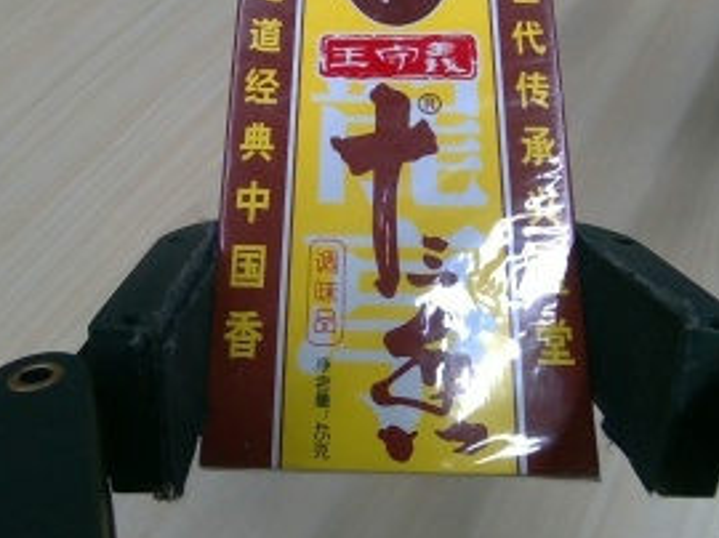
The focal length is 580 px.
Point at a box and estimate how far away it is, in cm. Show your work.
Pixel: (400, 366)
Edge pixels: (225, 191), (568, 191)
Apparent span = 568 − 225 = 343 px
Actual span ≈ 5.2 cm
Distance = focal length × actual span / apparent span = 580 × 5.2 / 343 = 8.8 cm
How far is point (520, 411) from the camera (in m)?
0.079
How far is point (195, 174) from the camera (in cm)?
24.9
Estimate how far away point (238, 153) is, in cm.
9.0
